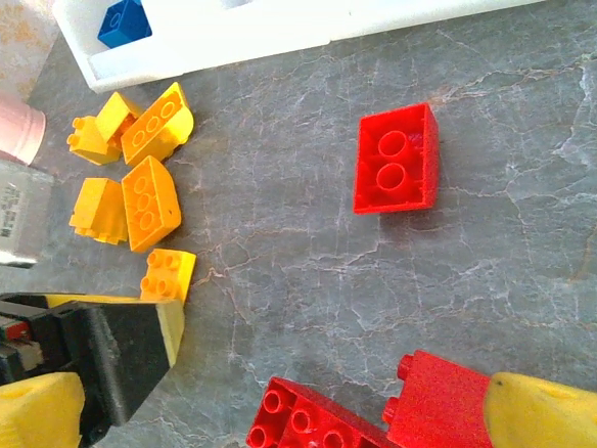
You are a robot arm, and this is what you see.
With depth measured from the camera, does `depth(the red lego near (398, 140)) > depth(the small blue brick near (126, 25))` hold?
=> no
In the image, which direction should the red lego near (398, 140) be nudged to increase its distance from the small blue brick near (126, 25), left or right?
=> right
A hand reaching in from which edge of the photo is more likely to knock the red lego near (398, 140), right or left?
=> right
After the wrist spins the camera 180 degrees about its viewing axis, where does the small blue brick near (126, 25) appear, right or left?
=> right
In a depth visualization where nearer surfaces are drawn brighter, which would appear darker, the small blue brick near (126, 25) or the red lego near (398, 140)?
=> the small blue brick
